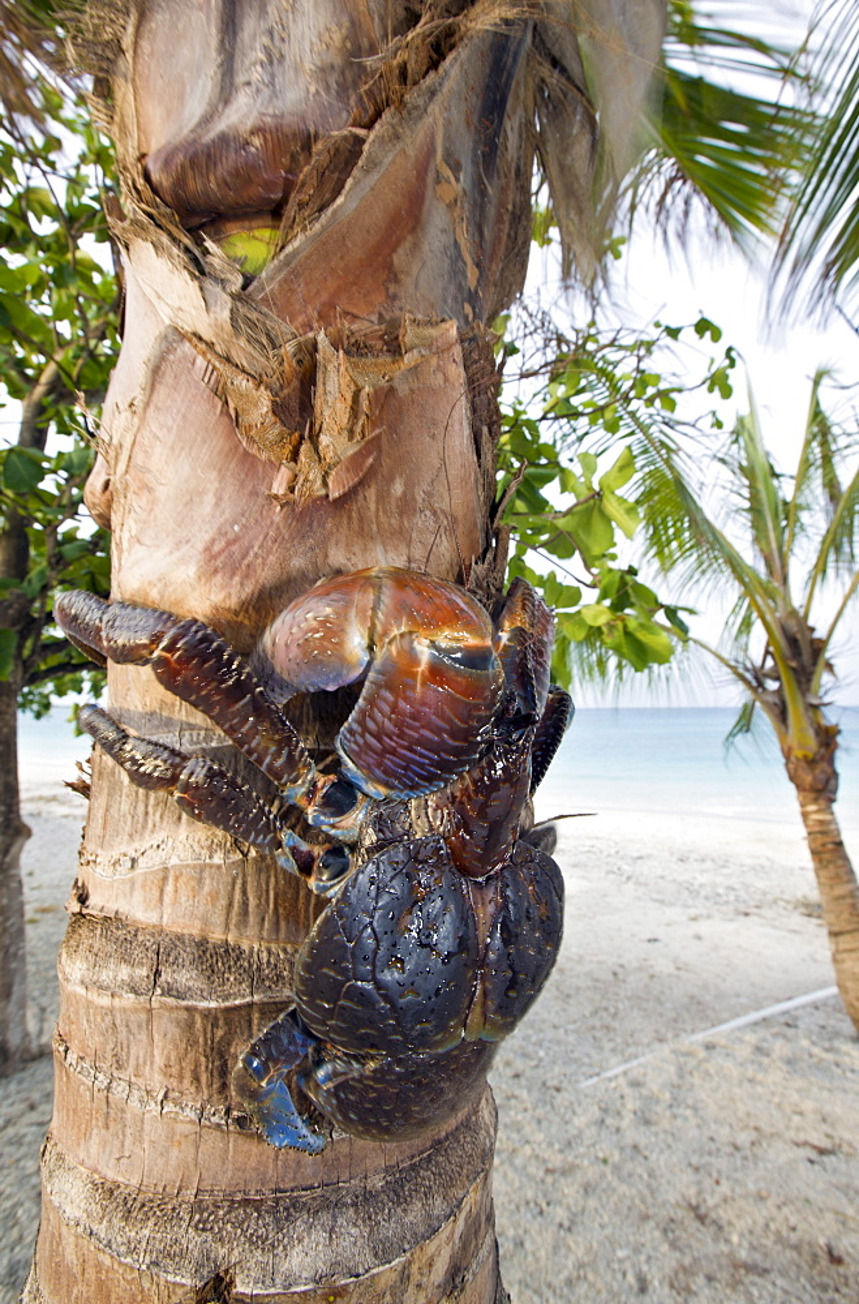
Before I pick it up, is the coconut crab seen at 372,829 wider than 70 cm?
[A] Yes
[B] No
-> B
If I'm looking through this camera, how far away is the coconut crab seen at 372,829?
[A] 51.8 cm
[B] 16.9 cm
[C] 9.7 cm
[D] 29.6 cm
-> A
